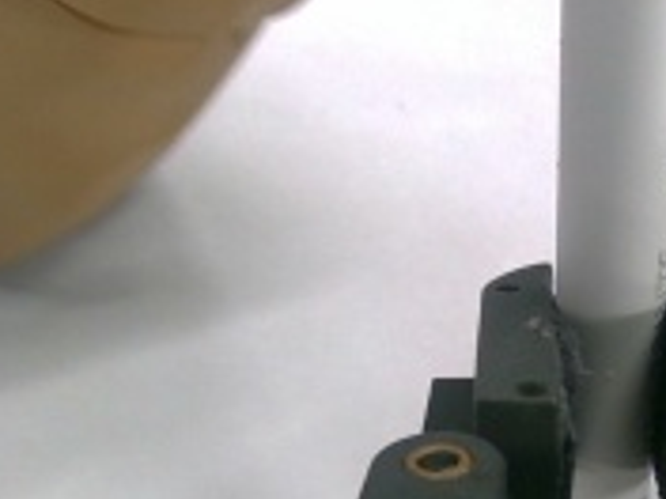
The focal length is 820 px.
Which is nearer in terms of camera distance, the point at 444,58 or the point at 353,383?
the point at 353,383

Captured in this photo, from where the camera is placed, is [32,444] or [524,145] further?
[524,145]

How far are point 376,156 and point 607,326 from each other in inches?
6.04

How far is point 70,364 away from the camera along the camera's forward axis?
0.489ft

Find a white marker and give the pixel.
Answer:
[633,119]

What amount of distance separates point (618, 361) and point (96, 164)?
8.3 cm

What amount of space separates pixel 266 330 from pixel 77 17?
8.2cm

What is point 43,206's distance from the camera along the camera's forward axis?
137 mm

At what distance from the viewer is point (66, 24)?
0.111m

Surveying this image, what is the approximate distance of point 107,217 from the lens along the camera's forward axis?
171 mm

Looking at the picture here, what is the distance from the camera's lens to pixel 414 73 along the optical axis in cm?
27.4

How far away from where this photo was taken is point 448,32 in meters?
0.308

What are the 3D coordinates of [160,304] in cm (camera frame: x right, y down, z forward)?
(-3.1, 1.1, 16.6)

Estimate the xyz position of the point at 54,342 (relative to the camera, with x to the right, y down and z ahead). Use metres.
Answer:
(-0.045, 0.016, 0.150)

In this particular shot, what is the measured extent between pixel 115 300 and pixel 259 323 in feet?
0.095

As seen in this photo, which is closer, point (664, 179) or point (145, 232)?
point (664, 179)

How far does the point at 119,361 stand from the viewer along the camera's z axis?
0.154 metres

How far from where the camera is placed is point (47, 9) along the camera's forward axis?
0.110 metres
